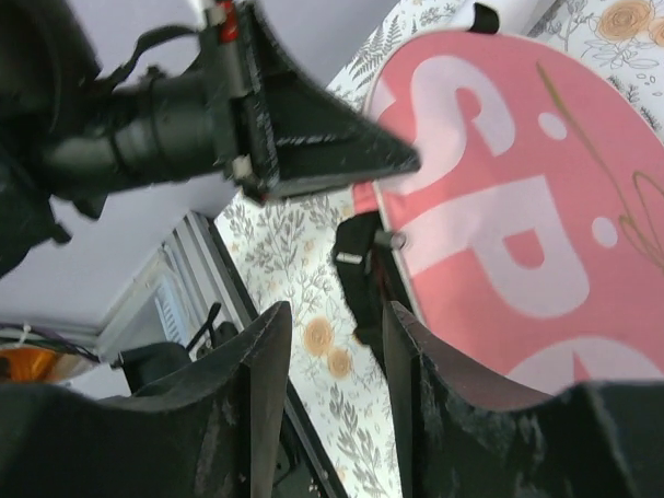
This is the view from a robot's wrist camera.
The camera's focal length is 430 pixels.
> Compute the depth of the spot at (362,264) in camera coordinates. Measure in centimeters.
23.3 centimeters
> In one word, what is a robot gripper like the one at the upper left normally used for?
Grasping
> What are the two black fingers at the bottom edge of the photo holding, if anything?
The two fingers are open and do not appear to be holding anything.
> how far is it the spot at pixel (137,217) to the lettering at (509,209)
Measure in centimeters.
55.8 centimeters
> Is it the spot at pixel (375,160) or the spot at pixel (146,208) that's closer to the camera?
The spot at pixel (375,160)
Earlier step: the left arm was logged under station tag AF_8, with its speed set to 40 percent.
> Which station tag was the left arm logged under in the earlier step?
The left arm was logged under station tag AF_8.
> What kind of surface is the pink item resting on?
The pink item is resting on a light surface with a floral pattern.
